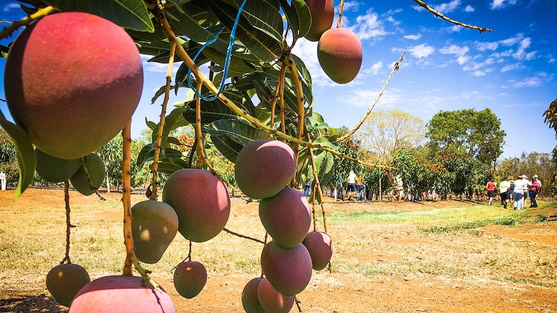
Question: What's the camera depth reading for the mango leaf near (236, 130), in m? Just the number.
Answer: 0.832

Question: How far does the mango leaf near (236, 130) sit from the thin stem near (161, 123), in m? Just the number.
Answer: 0.132

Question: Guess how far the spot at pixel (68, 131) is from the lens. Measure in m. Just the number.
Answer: 0.700

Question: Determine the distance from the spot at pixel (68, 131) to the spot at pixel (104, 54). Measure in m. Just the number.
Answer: 0.117

